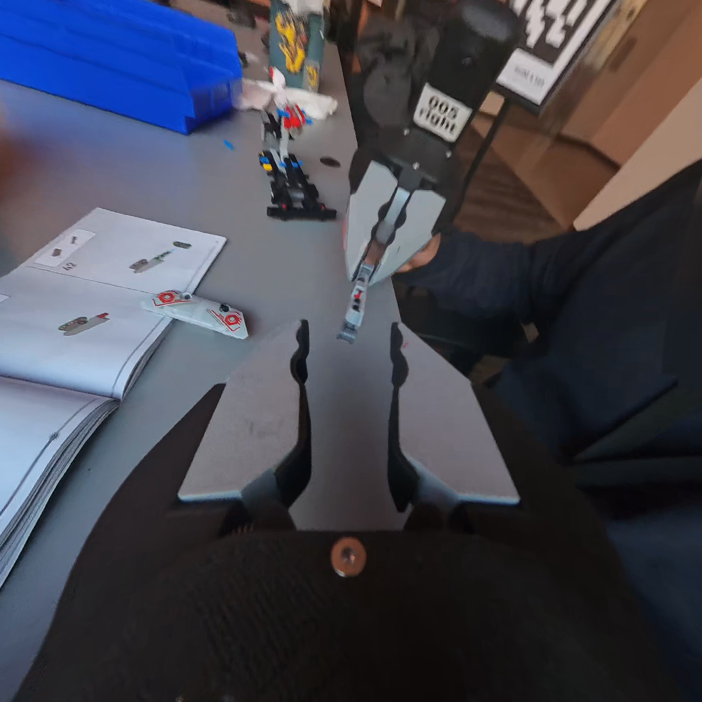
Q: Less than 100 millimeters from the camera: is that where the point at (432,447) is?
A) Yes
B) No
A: A
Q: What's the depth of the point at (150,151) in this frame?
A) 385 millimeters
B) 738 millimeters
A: A
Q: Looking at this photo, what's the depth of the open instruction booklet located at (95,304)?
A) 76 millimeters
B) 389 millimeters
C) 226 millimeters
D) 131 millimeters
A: C
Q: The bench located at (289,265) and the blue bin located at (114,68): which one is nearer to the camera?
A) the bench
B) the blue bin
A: A
